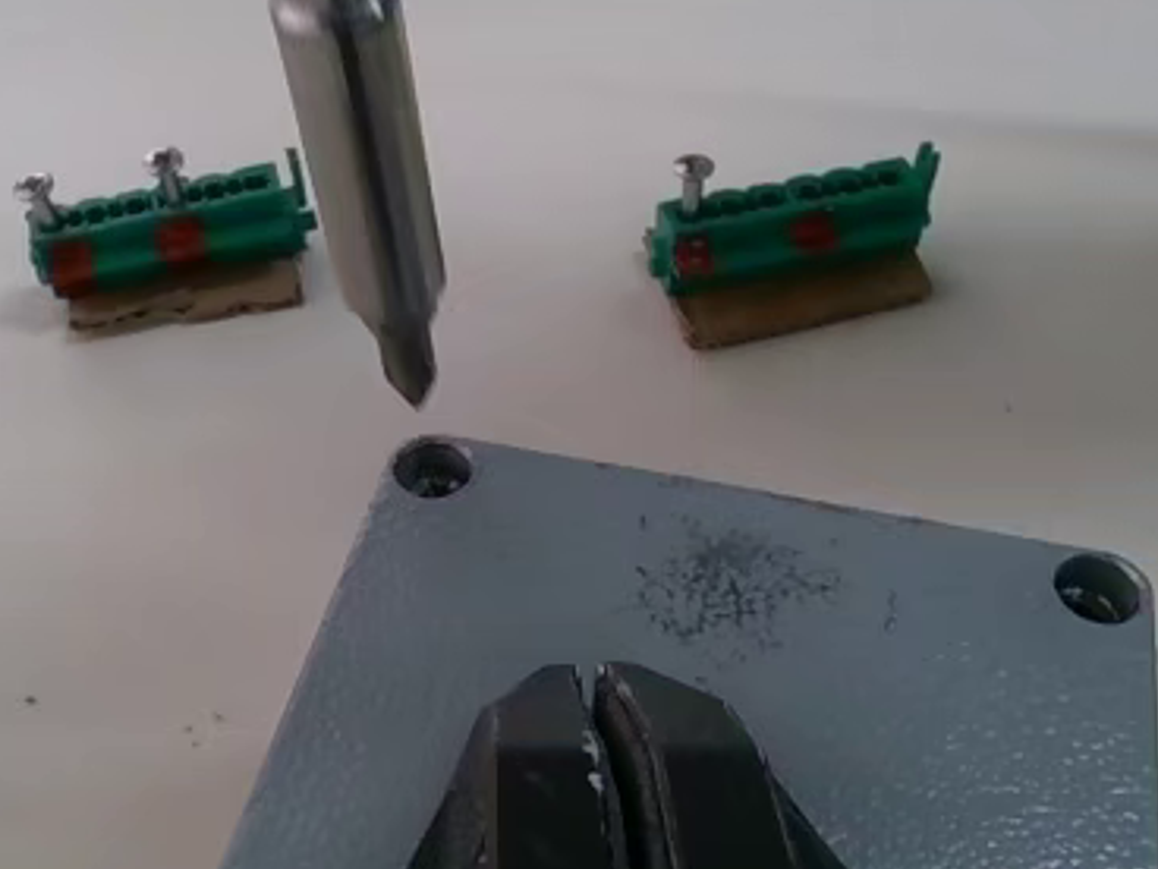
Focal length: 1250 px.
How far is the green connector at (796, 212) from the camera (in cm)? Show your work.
Actual size: about 4.6 cm
Endpoints: (651, 234), (928, 194)
Size in the image = sqrt((928 - 651)^2 + (234 - 194)^2) = 280 px
Depth = focal length * actual size / size in the image = 1250 * 4.6 / 280 = 20.5 cm
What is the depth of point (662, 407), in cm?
20.7
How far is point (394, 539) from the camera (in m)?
0.116
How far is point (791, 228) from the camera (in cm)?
20.5
